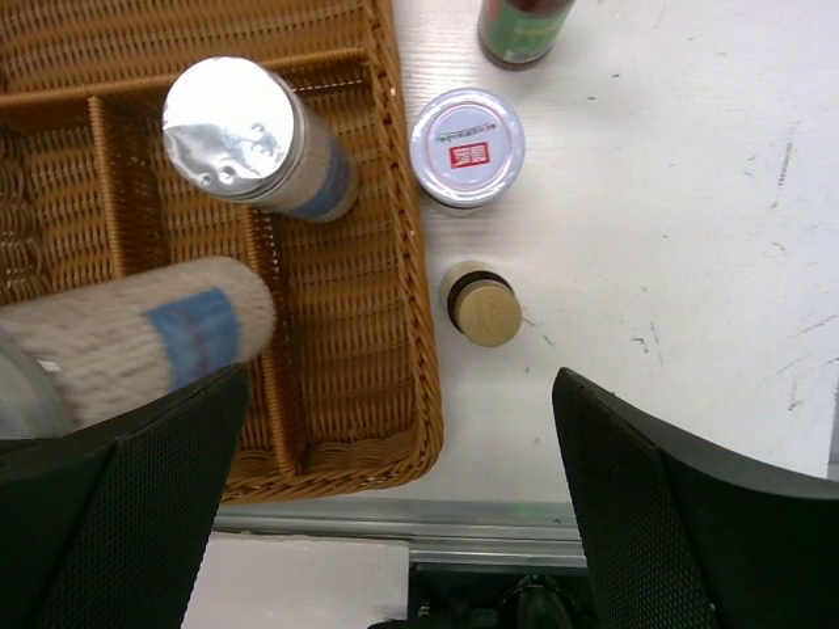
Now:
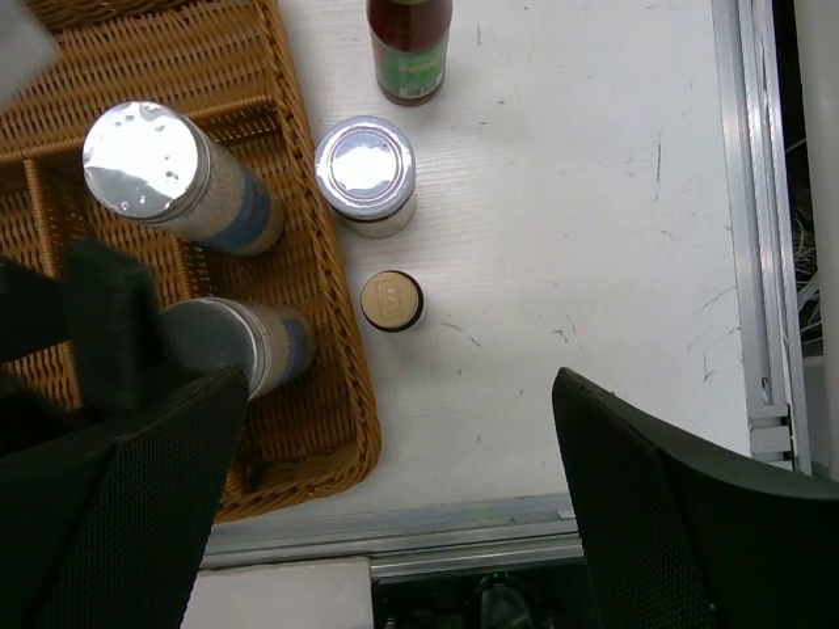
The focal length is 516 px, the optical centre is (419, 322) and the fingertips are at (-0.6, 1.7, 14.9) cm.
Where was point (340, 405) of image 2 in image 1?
[398, 390]
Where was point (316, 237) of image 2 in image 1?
[398, 216]
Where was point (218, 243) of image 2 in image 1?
[292, 213]
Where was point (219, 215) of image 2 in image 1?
[302, 190]
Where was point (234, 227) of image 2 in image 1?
[313, 200]
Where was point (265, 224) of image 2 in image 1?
[343, 195]
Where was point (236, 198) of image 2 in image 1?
[321, 172]
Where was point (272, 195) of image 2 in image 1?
[349, 159]
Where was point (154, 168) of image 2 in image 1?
[242, 139]
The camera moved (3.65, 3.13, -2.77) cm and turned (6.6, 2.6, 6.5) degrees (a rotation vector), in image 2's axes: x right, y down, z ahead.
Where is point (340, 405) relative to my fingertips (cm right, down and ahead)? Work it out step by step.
Match in image 1: (398, 390)
Lens distortion: small
Corrected for the turn = (398, 390) rotated by (-6.6, -2.6, -6.5) degrees = (385, 455)
Shift in y = 455 - 405 = 50 px
Pixels from centre = 455 - 322 = 133 px
Depth = (focal length · move down - pixels from centre · move ahead) / shift = (516 · 3.13 - 133 · (-2.77)) / 50 = (1615.08 - (-368.41)) / 50 = 1983.49 / 50 = 39.7 cm
Right of the camera = (x - centre x) · depth / focal length = (340 - 419) · 39.7 / 516 = -6.1 cm
Down from the camera = (y - centre y) · depth / focal length = (405 - 322) · 39.7 / 516 = 6.4 cm
Offset = (right, down, depth) - fingertips = (-6.1, 6.4, 39.7) - (-0.6, 1.7, 14.9) = (-5.5, 4.7, 24.8) cm
If I closed now, would that point be between the fingertips? no
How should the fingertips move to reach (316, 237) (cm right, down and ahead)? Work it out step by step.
Match in image 1: (398, 216)
Lens distortion: small
Corrected for the turn = (398, 216) rotated by (-6.6, -2.6, -6.5) degrees = (367, 281)
Shift in x = 367 - 316 = 51 px
Pixels from centre = 367 - 419 = -52 px
Depth = (focal length · move right - pixels from centre · move ahead) / shift = (516 · 3.65 - (-52) · (-2.77)) / 51 = (1883.4 - 144.04) / 51 = 1739.36 / 51 = 34.1 cm
Right of the camera = (x - centre x) · depth / focal length = (316 - 419) · 34.1 / 516 = -6.8 cm
Down from the camera = (y - centre y) · depth / focal length = (237 - 322) · 34.1 / 516 = -5.6 cm
Offset = (right, down, depth) - fingertips = (-6.8, -5.6, 34.1) - (-0.6, 1.7, 14.9) = (-6.2, -7.3, 19.2) cm
If I closed now, would that point be between the fingertips? no
